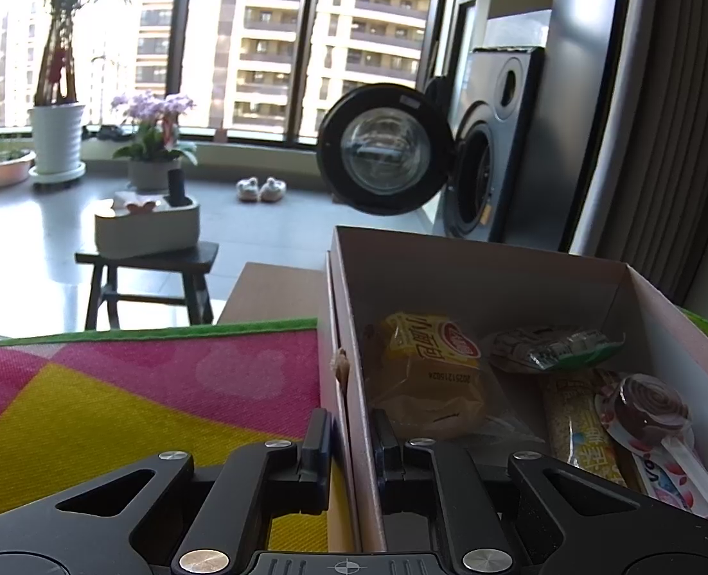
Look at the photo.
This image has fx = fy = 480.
The green-wrapped snack seen at 556,347 sits 23 cm from the camera.
In this image, the depth of the surface at 671,207 is roughly 78 cm.
The depth offset of the surface at 601,117 relative to the surface at 403,455 is 70 cm.
As for the surface at 536,531 and the surface at 220,215, the farther away is the surface at 220,215.
Relative to the camera, the surface at 616,88 sits at a depth of 72 cm.
